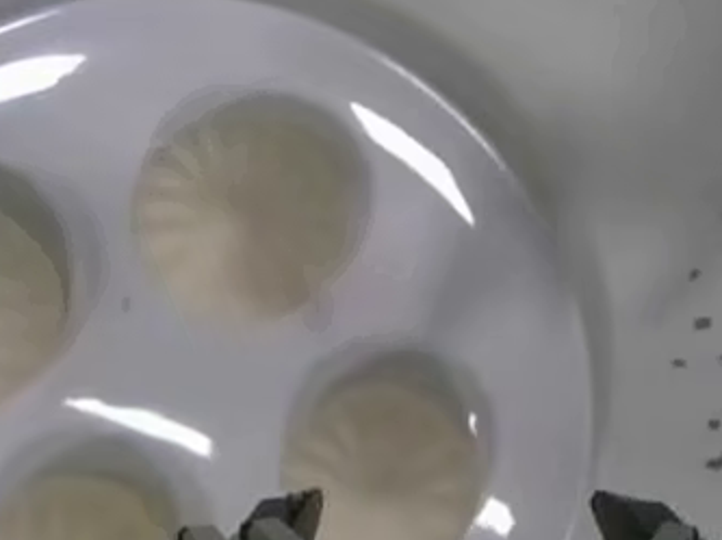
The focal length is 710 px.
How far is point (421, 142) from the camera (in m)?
0.278
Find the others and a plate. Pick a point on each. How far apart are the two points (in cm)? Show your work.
Others: at (252, 207), depth ≈ 27.1 cm
Plate: at (562, 304), depth ≈ 28.6 cm
Difference across the image ≈ 12.7 cm
Depth difference = 28.6 − 27.1 = 1.5 cm
Straight-line distance = √(difference across the image² + depth difference²) = √(12.7² + 1.5²) = 12.8 cm
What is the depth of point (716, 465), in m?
0.328
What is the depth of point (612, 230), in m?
0.312
